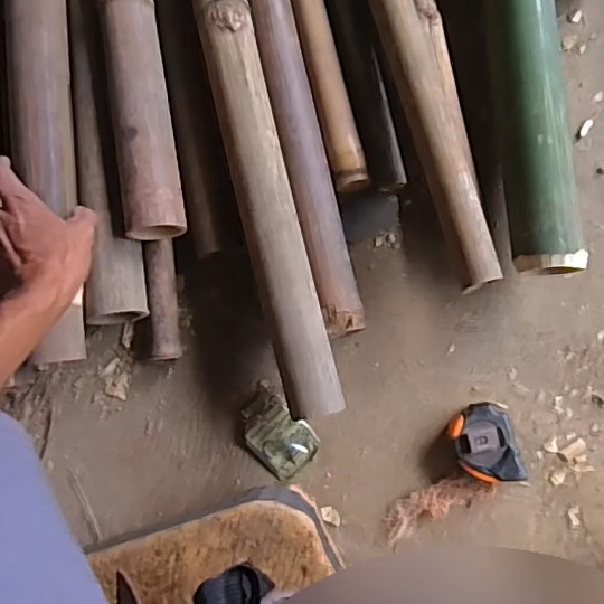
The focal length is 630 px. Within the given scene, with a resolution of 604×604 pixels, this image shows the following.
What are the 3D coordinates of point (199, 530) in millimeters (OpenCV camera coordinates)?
(-79, 176, 502)

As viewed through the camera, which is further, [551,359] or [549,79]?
[551,359]

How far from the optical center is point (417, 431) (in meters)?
0.59

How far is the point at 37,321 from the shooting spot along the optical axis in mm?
420

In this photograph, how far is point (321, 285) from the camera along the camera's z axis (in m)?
0.56

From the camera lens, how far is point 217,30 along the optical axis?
542 mm

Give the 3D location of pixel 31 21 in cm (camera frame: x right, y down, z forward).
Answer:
(-23.4, -24.3, 53.4)

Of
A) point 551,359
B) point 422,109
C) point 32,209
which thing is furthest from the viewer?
point 551,359

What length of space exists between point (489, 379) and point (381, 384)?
3.95 inches

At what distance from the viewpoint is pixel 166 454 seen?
612 mm

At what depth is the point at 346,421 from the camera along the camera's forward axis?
59.9 centimetres

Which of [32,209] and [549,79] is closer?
[32,209]

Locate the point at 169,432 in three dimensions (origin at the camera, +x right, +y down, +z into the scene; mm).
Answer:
(-127, 123, 614)

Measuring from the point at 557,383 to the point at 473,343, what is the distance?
8.4 cm

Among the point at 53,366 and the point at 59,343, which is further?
the point at 53,366

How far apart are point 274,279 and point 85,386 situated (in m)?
0.23

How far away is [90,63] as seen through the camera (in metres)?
0.57

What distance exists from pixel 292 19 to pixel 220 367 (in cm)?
34.0

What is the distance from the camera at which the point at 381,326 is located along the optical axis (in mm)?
604

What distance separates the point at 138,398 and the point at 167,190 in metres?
0.21

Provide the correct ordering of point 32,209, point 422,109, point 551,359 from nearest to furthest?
1. point 32,209
2. point 422,109
3. point 551,359

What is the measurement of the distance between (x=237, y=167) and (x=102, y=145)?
5.00 inches

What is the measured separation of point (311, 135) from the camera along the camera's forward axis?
1.880 feet
